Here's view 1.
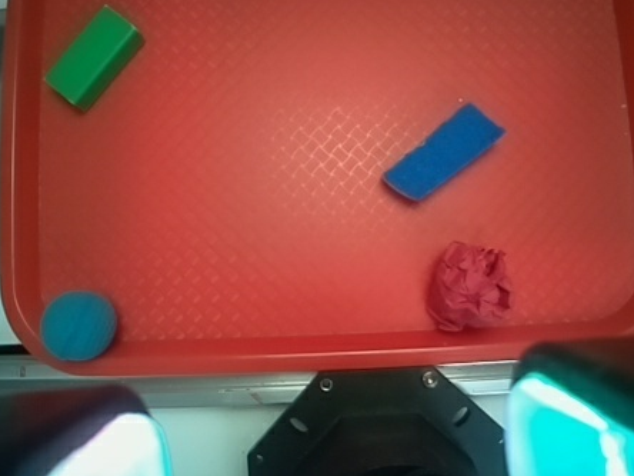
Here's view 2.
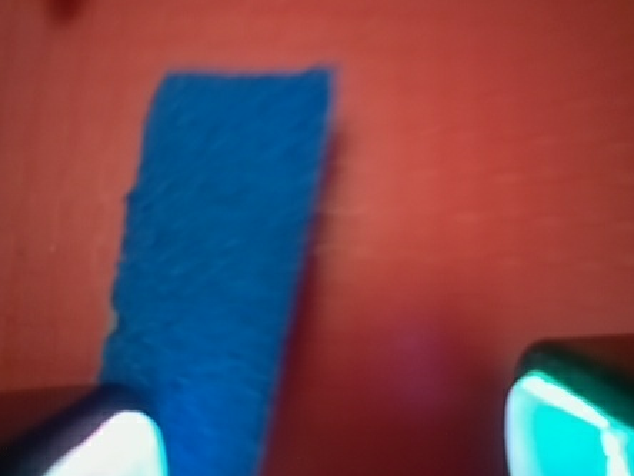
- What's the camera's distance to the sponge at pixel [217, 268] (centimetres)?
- 8.9 cm
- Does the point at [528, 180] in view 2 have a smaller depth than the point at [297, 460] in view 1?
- yes
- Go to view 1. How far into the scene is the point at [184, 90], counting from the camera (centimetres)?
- 29.9 cm
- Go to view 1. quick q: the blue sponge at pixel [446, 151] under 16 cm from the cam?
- no
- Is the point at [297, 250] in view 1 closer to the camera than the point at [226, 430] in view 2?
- no
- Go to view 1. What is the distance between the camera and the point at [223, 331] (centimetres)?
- 28.6 cm
